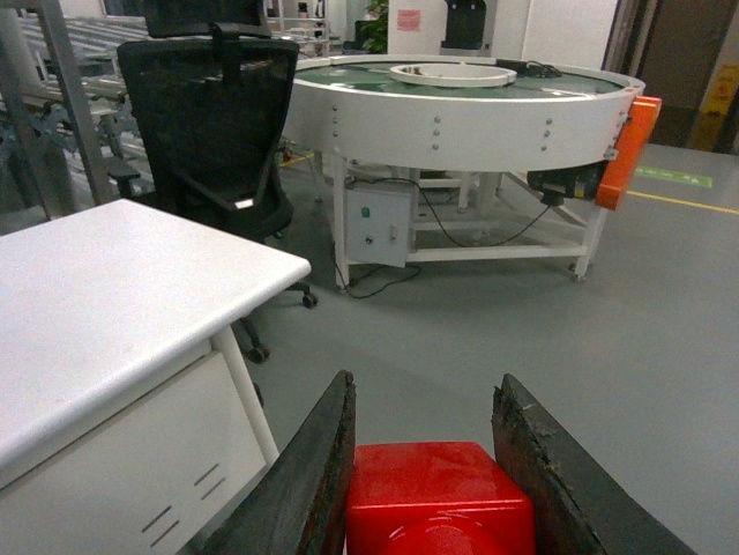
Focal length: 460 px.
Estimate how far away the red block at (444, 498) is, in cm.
8.0
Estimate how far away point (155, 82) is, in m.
1.160
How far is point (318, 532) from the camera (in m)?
0.064
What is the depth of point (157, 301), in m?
0.620
